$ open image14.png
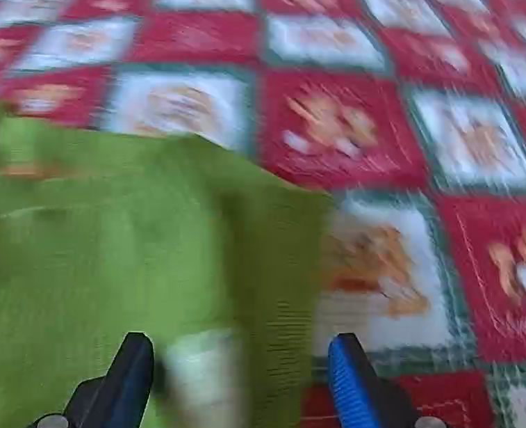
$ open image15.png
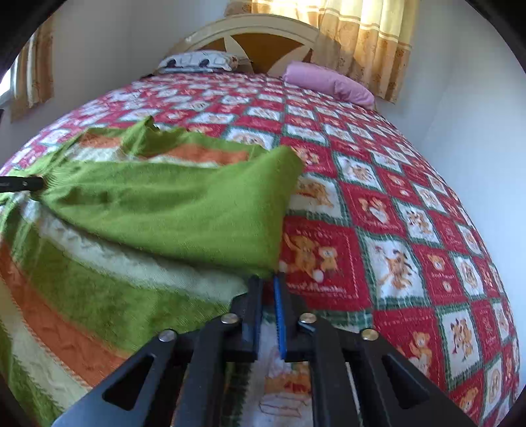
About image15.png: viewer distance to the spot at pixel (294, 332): 71 millimetres
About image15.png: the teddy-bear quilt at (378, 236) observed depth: 199 millimetres
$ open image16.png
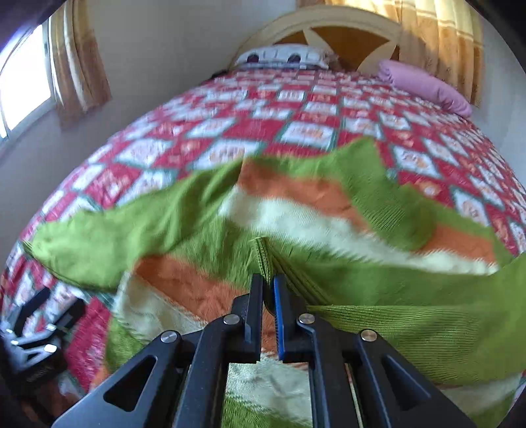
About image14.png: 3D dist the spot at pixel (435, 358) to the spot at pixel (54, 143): 208 millimetres
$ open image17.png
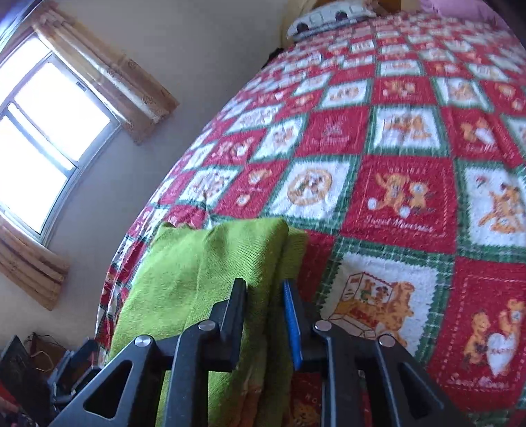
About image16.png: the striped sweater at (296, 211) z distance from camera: 181 millimetres
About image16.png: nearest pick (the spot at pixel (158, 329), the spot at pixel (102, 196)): the spot at pixel (158, 329)
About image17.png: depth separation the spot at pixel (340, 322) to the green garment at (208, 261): 36 millimetres
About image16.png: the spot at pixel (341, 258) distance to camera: 149 millimetres
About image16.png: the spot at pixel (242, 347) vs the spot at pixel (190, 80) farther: the spot at pixel (190, 80)
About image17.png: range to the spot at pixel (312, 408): 86 millimetres
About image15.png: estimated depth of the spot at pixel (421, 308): 136 millimetres
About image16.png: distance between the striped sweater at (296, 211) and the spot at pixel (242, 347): 135 millimetres
